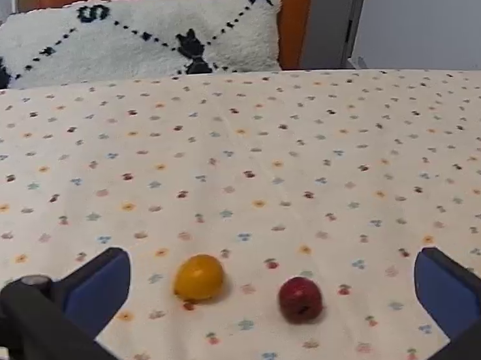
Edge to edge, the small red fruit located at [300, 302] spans 2 centimetres.
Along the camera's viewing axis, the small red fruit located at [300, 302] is 24 centimetres out.
